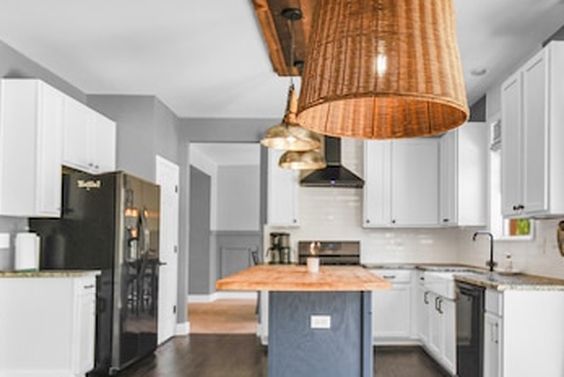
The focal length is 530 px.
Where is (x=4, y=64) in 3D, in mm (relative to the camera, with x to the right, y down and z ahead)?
(-2169, -971, 4494)

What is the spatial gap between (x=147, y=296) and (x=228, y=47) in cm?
247

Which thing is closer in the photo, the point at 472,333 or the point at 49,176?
the point at 472,333

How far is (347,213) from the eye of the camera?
20.8 ft

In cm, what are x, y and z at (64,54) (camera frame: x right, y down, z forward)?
(-181, -112, 476)

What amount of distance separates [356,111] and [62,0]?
2805 millimetres

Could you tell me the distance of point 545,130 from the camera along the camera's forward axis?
10.2 ft

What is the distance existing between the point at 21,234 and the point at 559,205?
399cm

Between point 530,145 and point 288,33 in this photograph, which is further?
point 288,33

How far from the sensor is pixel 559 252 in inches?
139

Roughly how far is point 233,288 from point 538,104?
85.8 inches

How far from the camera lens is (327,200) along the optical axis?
6.37m

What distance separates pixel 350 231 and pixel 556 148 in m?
3.43

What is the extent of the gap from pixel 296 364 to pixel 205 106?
3.76 m

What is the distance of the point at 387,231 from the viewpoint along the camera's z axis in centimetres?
628

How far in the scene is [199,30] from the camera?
4.10 meters

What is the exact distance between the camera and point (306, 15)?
3.75 meters

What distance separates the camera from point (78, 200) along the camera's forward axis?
476 centimetres

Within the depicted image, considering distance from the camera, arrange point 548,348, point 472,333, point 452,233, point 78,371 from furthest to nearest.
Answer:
point 452,233 → point 78,371 → point 472,333 → point 548,348

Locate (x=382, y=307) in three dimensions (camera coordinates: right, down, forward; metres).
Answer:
(1.08, 1.27, 5.56)

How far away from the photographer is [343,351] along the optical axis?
3.27 meters

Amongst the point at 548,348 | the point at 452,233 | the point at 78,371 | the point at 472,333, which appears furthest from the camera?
the point at 452,233
